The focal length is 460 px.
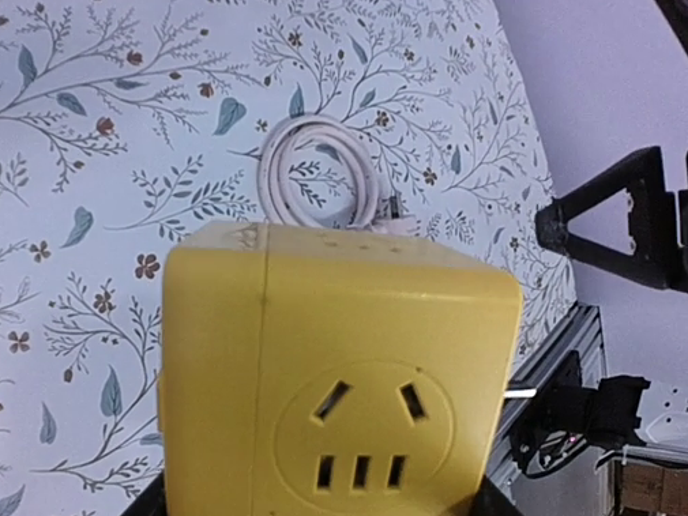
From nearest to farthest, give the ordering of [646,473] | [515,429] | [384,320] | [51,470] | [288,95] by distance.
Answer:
1. [384,320]
2. [51,470]
3. [288,95]
4. [515,429]
5. [646,473]

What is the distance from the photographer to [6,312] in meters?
0.216

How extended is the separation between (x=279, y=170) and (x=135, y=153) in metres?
0.108

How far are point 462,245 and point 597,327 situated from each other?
400 millimetres

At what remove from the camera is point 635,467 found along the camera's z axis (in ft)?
2.453

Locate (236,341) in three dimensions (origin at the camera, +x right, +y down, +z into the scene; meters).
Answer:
(-0.016, 0.012, 0.067)

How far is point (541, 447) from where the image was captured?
1.823 ft

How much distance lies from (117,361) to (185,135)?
15.4 centimetres

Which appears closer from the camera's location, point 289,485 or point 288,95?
point 289,485

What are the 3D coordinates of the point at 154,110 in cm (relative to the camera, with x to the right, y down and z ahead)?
(-12.4, -9.7, 27.9)

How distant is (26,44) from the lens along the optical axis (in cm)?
22.3

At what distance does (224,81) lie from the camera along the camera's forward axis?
31.1 centimetres

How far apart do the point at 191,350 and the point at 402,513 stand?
0.160 ft

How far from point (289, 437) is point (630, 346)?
80.0cm

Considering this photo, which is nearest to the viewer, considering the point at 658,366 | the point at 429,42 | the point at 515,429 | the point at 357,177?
the point at 357,177

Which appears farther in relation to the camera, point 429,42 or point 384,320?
point 429,42

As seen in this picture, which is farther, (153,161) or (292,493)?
(153,161)

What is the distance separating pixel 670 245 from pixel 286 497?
7.91 inches

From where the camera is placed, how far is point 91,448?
9.46 inches

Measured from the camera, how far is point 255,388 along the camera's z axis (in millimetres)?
68

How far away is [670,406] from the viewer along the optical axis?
41.3 cm

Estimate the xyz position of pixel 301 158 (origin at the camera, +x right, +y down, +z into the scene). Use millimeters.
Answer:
(-32, -76, 350)

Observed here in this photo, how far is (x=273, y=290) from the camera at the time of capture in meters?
0.066
